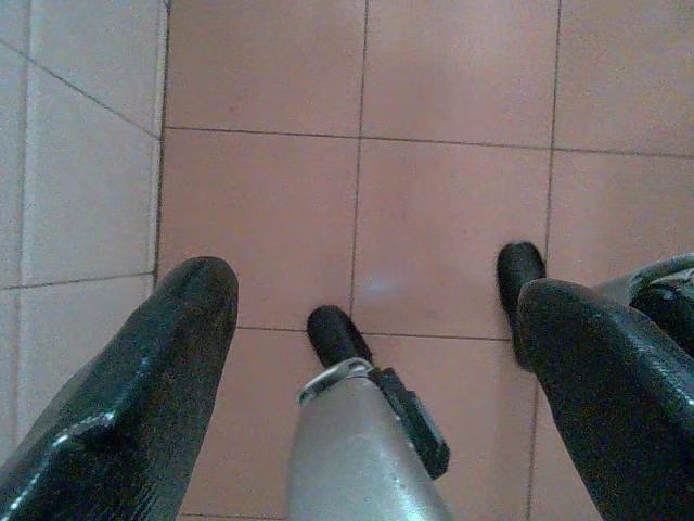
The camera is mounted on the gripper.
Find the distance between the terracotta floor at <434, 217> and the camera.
approx. 69.7 centimetres
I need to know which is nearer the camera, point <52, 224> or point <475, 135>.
point <52, 224>
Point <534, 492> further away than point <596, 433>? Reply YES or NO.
YES
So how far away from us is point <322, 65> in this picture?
approx. 69.2 centimetres
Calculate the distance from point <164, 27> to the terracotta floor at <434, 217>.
approx. 49.7 centimetres
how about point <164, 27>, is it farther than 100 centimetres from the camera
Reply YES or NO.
NO
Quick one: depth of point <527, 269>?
approx. 68.4 centimetres
